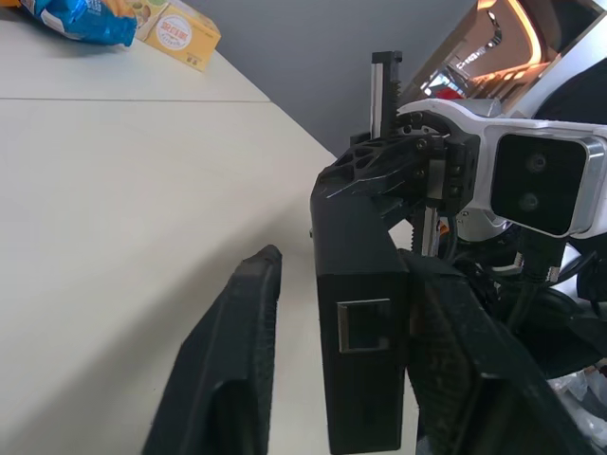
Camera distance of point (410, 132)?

roughly 18.6 centimetres

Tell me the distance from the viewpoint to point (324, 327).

roughly 8.0 centimetres

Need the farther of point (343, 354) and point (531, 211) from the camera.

point (531, 211)

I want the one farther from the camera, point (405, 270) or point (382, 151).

point (382, 151)

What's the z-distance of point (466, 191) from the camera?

roughly 16.7 centimetres

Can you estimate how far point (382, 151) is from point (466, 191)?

roughly 4.3 centimetres

